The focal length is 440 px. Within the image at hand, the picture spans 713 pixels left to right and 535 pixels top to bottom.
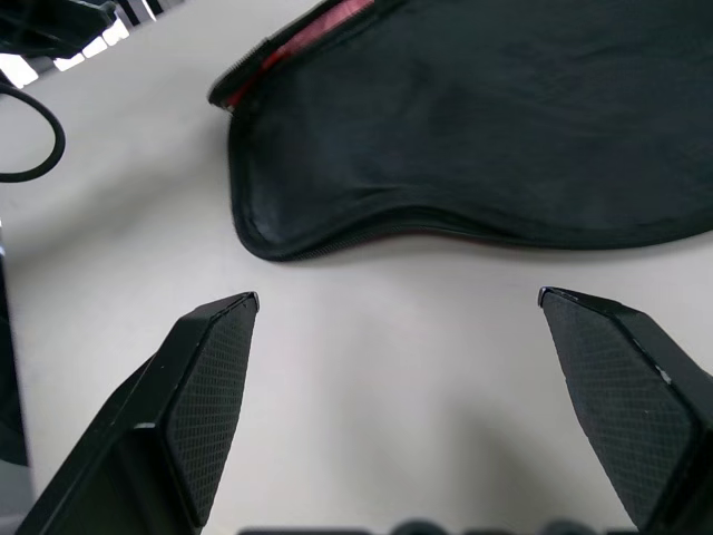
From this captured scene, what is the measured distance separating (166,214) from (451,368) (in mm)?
192

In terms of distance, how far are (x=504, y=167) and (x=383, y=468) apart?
145mm

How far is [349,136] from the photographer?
0.253 meters

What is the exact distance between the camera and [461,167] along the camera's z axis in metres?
0.215

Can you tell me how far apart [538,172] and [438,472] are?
139 millimetres

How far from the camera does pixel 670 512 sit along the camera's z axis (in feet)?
0.207

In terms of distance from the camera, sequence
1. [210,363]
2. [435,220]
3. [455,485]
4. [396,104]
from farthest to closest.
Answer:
[396,104] → [435,220] → [455,485] → [210,363]

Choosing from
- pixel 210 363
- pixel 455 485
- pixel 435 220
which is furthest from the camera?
pixel 435 220

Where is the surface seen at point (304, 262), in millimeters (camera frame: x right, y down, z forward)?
(-22, -2, 210)

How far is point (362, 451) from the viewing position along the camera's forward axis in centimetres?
14.8

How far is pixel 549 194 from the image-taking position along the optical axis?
192mm

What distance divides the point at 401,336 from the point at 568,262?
0.237 feet

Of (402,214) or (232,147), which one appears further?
(232,147)

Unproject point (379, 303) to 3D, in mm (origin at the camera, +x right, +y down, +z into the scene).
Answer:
(12, 15, 185)

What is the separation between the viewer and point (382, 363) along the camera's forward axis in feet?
0.545

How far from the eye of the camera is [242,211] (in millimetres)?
242

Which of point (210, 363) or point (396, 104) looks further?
point (396, 104)

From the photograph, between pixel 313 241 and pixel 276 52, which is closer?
pixel 313 241

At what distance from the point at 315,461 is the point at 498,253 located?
10.9cm

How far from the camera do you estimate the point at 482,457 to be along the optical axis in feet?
0.445

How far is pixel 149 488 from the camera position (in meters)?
0.061

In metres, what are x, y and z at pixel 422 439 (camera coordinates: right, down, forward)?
(0.024, 0.057, 0.146)

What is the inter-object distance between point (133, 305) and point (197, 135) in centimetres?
13.8
